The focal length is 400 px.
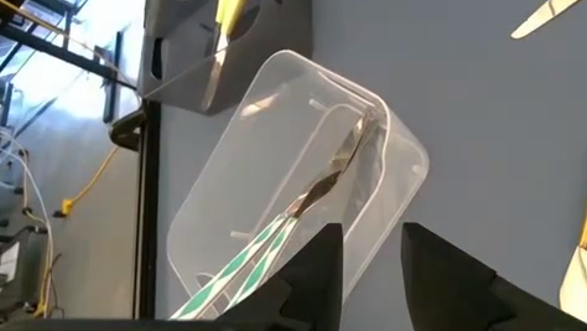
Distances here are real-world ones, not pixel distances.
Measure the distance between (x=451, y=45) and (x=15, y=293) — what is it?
343.7 cm

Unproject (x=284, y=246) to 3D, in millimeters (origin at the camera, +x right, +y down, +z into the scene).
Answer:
(-6, 58, 291)

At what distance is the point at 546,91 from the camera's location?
246 mm

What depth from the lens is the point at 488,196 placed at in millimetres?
254

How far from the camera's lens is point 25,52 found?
13.194ft

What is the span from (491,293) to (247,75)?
37.0 cm

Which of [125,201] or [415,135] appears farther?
[125,201]

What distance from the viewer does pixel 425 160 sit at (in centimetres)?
28.7

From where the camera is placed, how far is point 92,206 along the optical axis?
268.1 centimetres

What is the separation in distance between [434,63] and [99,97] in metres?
3.178

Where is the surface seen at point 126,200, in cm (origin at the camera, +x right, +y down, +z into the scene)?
(-94.6, 19.9, 239.4)

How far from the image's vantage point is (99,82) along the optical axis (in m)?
3.139

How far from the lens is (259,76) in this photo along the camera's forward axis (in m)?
0.317

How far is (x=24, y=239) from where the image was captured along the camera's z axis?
122.75 inches

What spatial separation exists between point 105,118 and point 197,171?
269.5 centimetres

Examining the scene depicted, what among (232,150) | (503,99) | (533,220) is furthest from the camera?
(232,150)

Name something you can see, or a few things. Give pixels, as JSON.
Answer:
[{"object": "clear tub", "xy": [294, 177]}]

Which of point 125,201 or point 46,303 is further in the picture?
point 46,303
